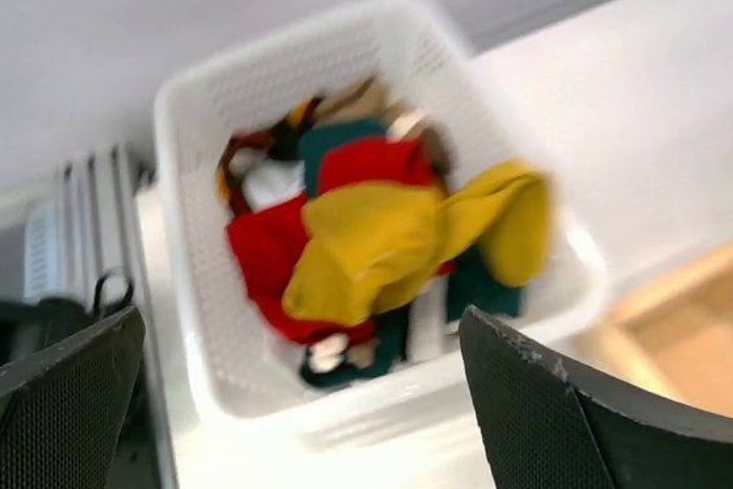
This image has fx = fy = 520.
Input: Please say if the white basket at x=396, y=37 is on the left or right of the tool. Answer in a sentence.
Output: It's right for the white basket.
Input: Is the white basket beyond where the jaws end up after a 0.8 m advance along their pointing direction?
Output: no
